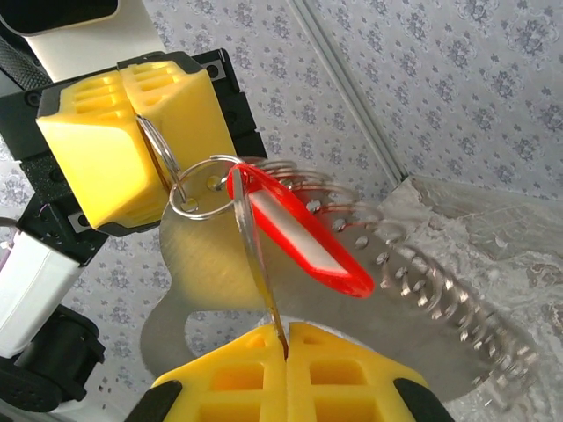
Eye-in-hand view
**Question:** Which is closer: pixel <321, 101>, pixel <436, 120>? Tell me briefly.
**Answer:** Pixel <436, 120> is closer.

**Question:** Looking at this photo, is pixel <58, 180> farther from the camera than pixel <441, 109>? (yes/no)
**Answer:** no

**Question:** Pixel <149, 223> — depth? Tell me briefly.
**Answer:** I'd estimate 0.130 m.

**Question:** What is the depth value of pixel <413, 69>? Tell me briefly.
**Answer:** Around 0.665 m.

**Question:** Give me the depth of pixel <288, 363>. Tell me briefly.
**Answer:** Depth: 0.070 m.

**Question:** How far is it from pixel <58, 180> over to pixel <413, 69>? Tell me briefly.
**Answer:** It comes to 0.680 m.

